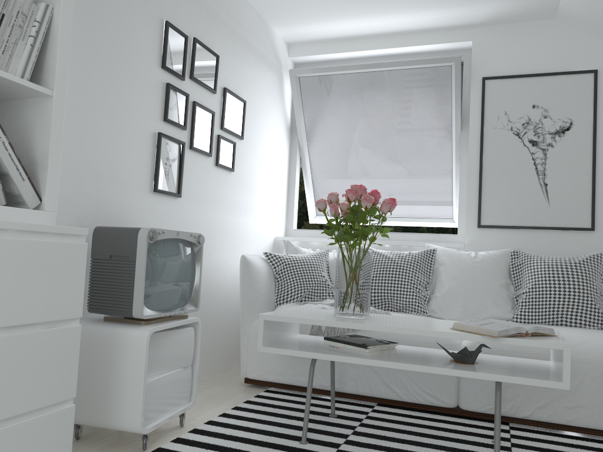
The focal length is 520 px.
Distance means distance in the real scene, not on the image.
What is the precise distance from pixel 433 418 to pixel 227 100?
2195mm

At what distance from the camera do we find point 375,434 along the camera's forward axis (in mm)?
2310

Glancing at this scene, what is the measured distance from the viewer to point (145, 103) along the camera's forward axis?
8.38 feet

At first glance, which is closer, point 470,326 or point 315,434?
point 470,326

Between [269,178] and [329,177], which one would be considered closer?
[269,178]

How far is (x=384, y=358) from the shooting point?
2.11 m

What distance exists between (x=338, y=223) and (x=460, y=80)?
6.58ft

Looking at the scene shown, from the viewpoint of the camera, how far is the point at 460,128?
3.86 m

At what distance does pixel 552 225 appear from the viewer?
3481 millimetres

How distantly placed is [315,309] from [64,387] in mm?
1275

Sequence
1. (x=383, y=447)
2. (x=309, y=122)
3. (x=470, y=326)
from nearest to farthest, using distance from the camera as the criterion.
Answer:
1. (x=470, y=326)
2. (x=383, y=447)
3. (x=309, y=122)

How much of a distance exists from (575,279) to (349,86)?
6.93 feet

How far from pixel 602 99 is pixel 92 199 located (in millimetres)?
3201

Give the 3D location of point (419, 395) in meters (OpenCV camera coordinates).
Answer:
(0.60, 0.86, 2.66)

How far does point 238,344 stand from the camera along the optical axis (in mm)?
3562

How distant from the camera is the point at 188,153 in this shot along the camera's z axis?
9.59 ft

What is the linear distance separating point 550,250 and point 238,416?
233cm

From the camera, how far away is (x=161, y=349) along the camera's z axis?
2103 mm

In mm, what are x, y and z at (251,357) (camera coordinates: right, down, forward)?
(-290, 758, 3007)

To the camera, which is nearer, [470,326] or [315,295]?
[470,326]

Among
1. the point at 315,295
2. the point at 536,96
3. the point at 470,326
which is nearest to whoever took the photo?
the point at 470,326

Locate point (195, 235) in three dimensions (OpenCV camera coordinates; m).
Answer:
(-0.46, 0.04, 2.29)

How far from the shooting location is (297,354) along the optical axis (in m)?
2.18
